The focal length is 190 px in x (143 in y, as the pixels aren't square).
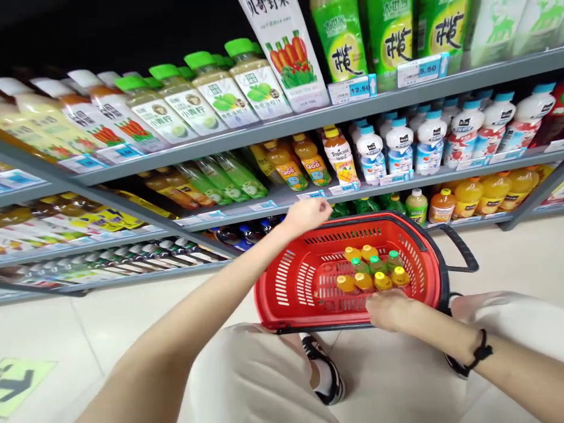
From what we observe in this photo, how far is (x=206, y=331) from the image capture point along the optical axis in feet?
0.884

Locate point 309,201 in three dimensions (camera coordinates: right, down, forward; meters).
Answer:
(0.058, -0.028, 0.400)

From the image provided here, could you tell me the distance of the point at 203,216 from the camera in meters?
0.664

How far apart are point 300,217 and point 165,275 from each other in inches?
43.16

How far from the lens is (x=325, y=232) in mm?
647

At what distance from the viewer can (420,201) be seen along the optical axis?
1.767 ft

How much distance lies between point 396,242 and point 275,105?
0.598 meters

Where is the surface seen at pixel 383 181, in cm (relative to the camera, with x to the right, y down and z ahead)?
(26.7, -11.0, 45.2)

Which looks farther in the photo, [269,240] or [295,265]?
[295,265]

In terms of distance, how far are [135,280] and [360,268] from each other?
4.133ft

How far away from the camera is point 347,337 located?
0.652 meters

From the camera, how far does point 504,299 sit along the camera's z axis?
202mm

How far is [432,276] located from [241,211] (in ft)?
1.935

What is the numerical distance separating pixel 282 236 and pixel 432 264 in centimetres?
36.9

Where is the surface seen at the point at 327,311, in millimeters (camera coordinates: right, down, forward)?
(168, 501, 695)

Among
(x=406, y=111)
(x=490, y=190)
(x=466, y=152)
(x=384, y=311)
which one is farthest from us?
(x=490, y=190)

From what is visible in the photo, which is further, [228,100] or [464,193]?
[464,193]

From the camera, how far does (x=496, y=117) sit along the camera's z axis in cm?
28.1

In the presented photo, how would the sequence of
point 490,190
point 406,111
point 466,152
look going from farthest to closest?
point 490,190 > point 406,111 > point 466,152

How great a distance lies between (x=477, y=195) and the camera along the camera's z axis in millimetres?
490

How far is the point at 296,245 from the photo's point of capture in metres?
0.705

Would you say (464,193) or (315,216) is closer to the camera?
(315,216)

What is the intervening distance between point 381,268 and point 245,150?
725 mm
